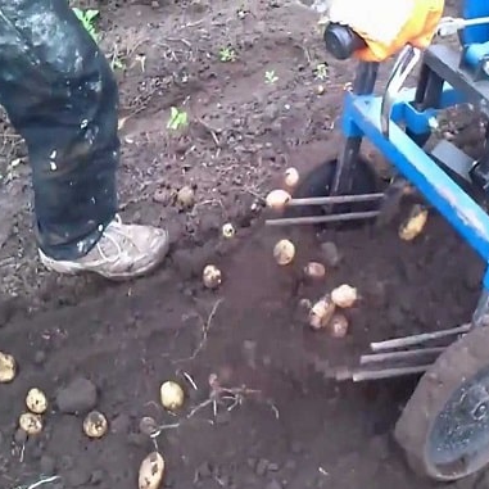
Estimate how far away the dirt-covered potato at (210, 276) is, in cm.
248.4
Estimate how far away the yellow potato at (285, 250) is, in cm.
245.7
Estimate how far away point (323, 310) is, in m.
2.314
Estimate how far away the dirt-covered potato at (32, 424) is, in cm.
227.1
